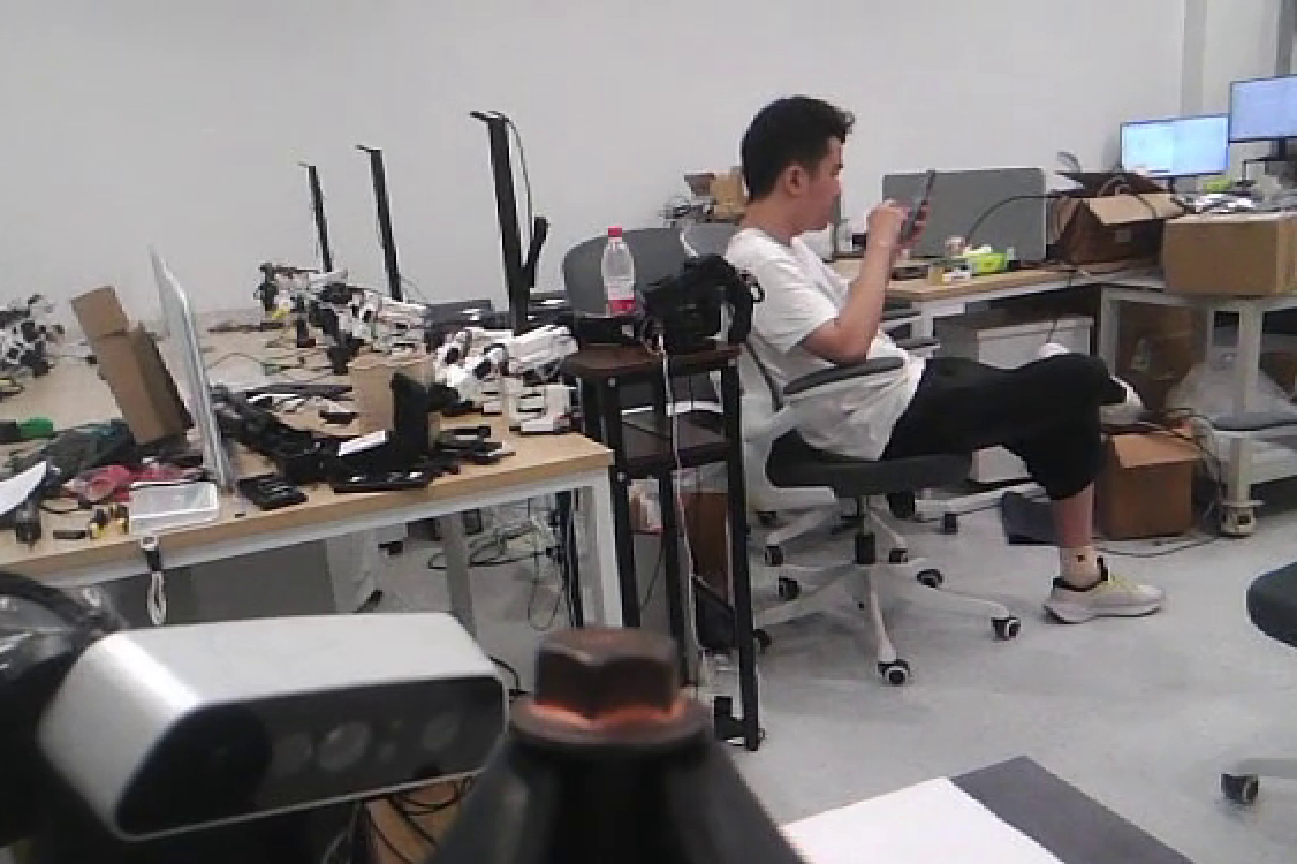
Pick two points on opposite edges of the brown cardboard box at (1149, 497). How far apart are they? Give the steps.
Real size ≈ 28.6 cm
Endpoints: (1149, 434), (1149, 535)
Size in the image = 535 - 434 = 101 px
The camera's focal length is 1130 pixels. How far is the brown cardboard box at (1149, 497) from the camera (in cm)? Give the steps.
Depth = focal length * real size / size in the image = 1130 * 28.6 / 101 = 320.0 cm
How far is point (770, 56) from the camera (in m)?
4.65
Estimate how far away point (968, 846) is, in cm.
75.1
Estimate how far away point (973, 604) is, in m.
2.86
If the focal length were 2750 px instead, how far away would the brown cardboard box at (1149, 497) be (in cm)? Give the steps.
Depth = focal length * real size / size in the image = 2750 * 28.6 / 101 = 778.7 cm
